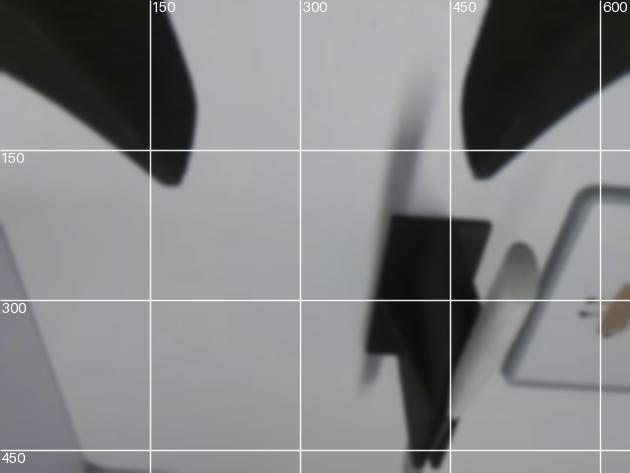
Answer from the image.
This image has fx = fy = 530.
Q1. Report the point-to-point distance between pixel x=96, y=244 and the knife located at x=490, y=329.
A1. 31.1 centimetres

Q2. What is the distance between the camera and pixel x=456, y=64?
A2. 34.5 centimetres

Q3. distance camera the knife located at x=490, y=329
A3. 28.1 centimetres

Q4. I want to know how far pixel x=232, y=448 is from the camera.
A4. 59.9 centimetres

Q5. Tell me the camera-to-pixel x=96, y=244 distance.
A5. 43.4 centimetres

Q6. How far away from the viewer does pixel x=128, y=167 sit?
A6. 39.3 centimetres

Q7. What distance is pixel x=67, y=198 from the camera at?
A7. 41.0 centimetres

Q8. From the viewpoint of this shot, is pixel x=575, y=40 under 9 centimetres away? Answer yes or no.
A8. Yes

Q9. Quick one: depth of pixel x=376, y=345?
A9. 49.5 centimetres

